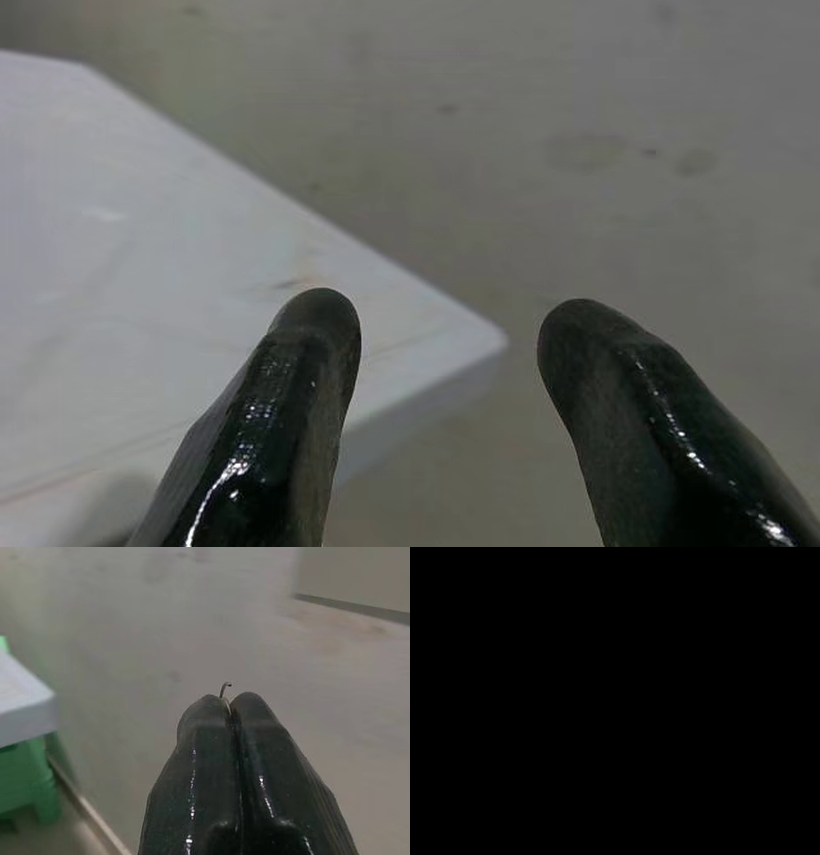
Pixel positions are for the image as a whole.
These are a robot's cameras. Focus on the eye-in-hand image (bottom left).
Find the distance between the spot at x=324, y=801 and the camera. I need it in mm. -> 63 mm
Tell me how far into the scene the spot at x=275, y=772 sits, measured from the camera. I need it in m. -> 0.065 m
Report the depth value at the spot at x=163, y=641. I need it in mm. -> 534 mm
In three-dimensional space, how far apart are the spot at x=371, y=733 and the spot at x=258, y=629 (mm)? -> 157 mm
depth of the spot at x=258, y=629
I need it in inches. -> 15.3 in
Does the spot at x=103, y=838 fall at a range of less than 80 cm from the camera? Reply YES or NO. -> NO
